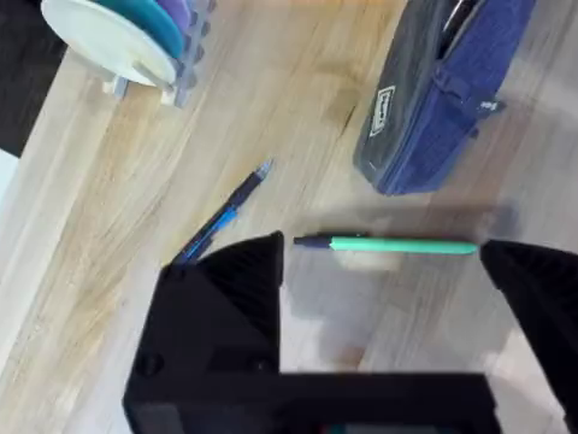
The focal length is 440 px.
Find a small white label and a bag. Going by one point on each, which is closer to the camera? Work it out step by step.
Small white label: pixel (385, 94), depth ~ 32.8 cm
Bag: pixel (458, 35), depth ~ 27.8 cm
Compare the depths: 27.8 < 32.8
Closer: bag
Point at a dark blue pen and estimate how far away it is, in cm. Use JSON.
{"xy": [200, 241], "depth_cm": 39.9}
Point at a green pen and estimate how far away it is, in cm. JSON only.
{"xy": [320, 241], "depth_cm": 37.0}
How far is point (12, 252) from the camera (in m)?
0.457
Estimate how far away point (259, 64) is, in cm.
41.1
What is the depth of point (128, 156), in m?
0.436
